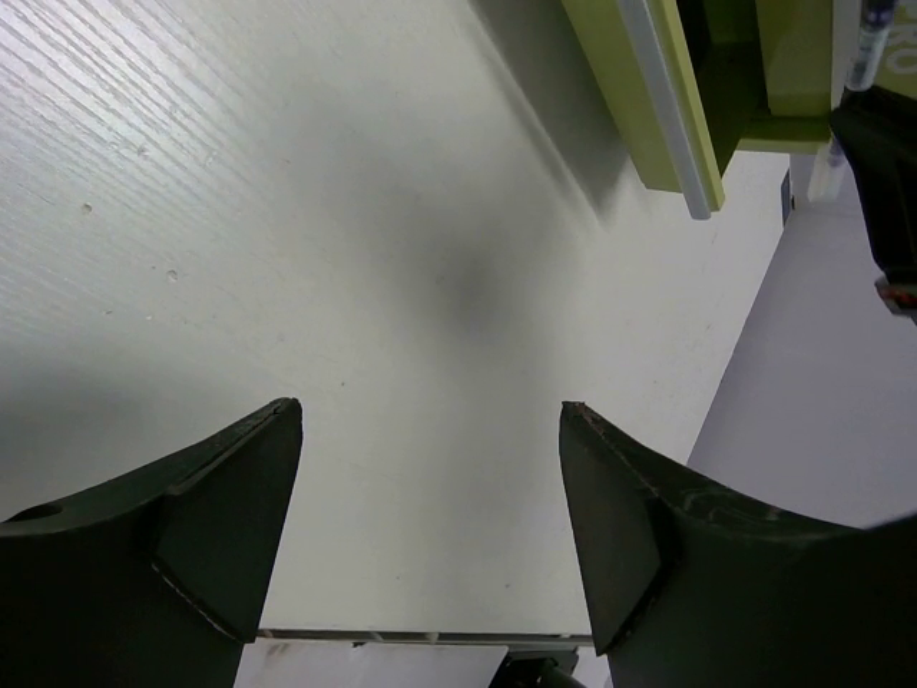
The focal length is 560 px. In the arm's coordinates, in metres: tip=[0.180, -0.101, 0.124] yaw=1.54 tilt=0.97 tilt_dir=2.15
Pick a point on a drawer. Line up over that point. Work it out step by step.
Drawer: at (677, 65)
Spot straight below the gripper: (211, 318)
Error right in the picture ~ 0.211 m
Error up in the picture ~ 0.097 m
Picture right, in the arm's axes = (cos(yaw), sin(yaw)) = (cos(1.54), sin(1.54)) = (0.031, 1.000)
Picture up, in the arm's axes = (-sin(yaw), cos(yaw)) = (-1.000, 0.031)
Move = error right * picture right + error up * picture up = 0.211 * (0.031, 1.000) + 0.097 * (-1.000, 0.031) = (-0.090, 0.214) m
Target = tip + move = (0.180, -0.101) + (-0.090, 0.214) = (0.090, 0.113) m
Distance to move = sqrt((-0.090)**2 + 0.214**2) = 0.232 m
Lined up before the move (within 0.02 m)? 0.232 >= 0.02, so no
